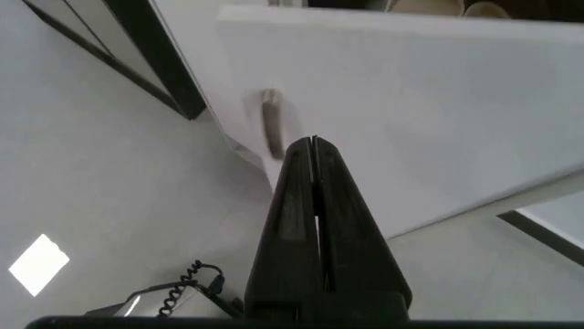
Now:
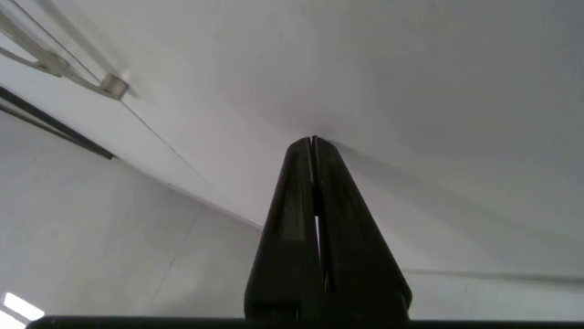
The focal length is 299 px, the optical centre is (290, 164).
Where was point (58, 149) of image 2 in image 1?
[152, 104]
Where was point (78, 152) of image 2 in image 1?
[168, 109]
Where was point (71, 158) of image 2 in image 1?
[162, 114]
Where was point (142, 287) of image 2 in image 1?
[203, 228]
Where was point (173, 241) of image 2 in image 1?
[234, 196]
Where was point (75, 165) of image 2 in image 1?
[164, 120]
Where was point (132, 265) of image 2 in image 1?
[198, 209]
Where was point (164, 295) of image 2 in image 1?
[220, 238]
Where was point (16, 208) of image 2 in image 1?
[114, 146]
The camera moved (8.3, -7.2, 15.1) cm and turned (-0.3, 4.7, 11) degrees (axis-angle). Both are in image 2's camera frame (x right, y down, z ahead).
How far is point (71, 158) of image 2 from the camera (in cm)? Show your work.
Same point in image 1: (162, 114)
Lens distortion: small
Without the rotation = (162, 114) rotated by (0.3, -4.7, -11) degrees = (124, 139)
Disparity in x = 124 − 71 = 53 px
Pixels from centre = 124 − 290 = -166 px
Depth = (focal length × move right − pixels from centre × move ahead) ÷ disparity = (299 × 8.3 − (-166) × 15.1) ÷ 53 = (2481.7 − (-2506.6)) ÷ 53 = 4988.3 ÷ 53 = 94.1 cm
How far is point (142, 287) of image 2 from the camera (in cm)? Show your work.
Same point in image 1: (203, 228)
Lens distortion: small
Without the rotation = (203, 228) rotated by (0.3, -4.7, -11) degrees = (190, 246)
Disparity in x = 190 − 142 = 48 px
Pixels from centre = 190 − 290 = -100 px
Depth = (focal length × move right − pixels from centre × move ahead) ÷ disparity = (299 × 8.3 − (-100) × 15.1) ÷ 48 = (2481.7 − (-1510)) ÷ 48 = 3991.7 ÷ 48 = 83.2 cm
